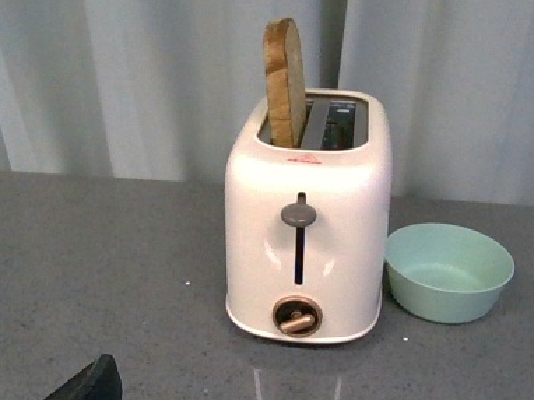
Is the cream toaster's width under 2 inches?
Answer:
nope
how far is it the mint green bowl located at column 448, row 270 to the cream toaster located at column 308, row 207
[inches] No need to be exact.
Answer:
~10 inches
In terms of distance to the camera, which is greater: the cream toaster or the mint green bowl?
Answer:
The mint green bowl sits farther back.
